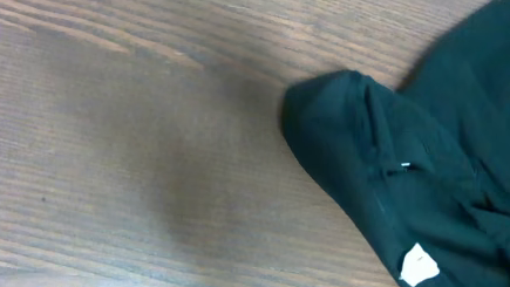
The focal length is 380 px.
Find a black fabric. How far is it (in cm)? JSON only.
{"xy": [487, 165], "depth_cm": 35.8}
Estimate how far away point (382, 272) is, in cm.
32.0
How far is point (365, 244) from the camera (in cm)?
32.3
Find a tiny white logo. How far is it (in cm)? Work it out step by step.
Location: (419, 270)
Opposite edges: (404, 279), (429, 256)
Apparent size = √((429 - 404)² + (279 - 256)²) = 34 px
Real size ≈ 2.7 cm
Depth = focal length × real size / apparent size = 380 × 2.7 / 34 = 30.2 cm
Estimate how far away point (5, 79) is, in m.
0.291
